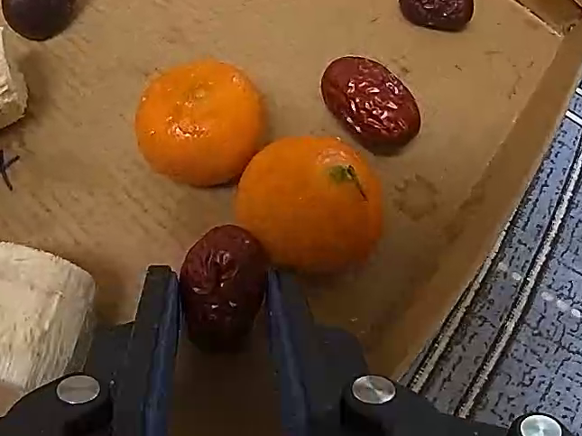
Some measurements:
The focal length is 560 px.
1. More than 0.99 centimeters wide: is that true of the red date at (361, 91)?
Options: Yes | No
Yes
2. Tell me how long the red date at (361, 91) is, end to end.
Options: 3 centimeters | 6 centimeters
3 centimeters
